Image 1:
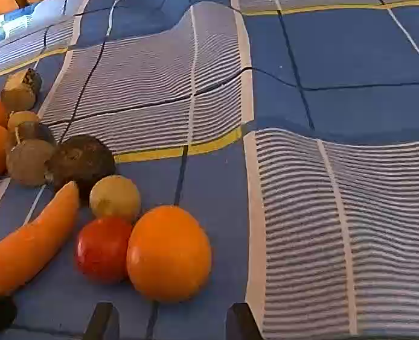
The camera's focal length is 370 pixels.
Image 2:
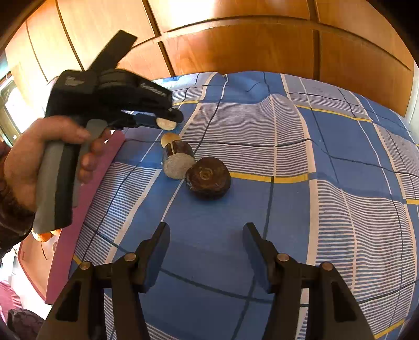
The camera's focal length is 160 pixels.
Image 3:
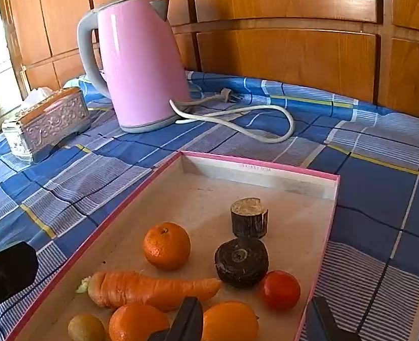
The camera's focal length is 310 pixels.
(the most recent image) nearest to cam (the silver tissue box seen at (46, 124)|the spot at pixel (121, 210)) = spot at pixel (121, 210)
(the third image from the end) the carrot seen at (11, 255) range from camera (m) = 0.158
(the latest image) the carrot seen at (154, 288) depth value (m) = 0.206
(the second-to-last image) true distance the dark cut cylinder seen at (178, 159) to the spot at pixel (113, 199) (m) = 0.099
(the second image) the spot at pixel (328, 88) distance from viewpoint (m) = 0.221
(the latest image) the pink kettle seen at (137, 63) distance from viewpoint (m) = 0.488
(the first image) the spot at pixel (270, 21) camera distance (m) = 0.285
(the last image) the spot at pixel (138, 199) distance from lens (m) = 0.311
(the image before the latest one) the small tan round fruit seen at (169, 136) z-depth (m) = 0.200
